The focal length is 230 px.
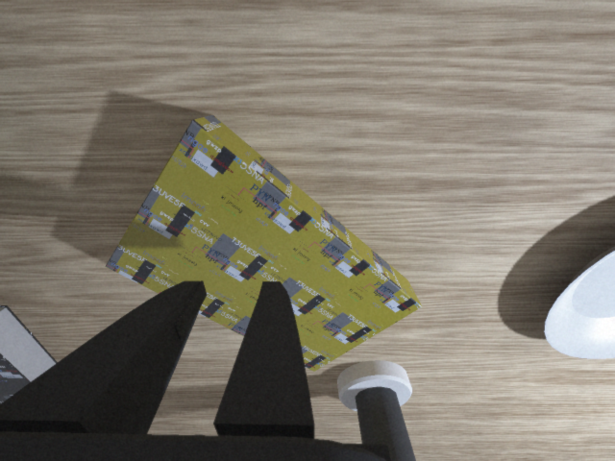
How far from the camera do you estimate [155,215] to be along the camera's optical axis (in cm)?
14.5

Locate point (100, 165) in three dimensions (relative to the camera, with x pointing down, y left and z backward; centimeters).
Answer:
(-4.5, 14.3, -16.1)

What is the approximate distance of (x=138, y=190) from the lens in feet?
0.560

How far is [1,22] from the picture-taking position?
0.403 feet

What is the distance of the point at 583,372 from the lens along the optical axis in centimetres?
29.6

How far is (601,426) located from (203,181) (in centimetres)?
68.5

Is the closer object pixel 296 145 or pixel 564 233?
pixel 296 145

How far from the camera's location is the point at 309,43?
0.128 metres

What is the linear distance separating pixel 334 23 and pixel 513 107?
11.9 cm

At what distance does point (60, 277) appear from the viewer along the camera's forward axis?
8.38 inches

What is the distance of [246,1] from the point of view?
4.68 inches

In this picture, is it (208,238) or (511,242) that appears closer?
(208,238)

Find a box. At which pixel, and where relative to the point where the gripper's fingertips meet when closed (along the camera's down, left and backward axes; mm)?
(256, 239), offset (-26, -6, -25)

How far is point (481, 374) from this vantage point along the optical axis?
298mm

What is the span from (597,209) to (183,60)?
1.007 ft

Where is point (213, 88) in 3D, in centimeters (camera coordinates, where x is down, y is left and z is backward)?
(-8.4, 5.5, -13.8)

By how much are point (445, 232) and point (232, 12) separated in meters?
0.202
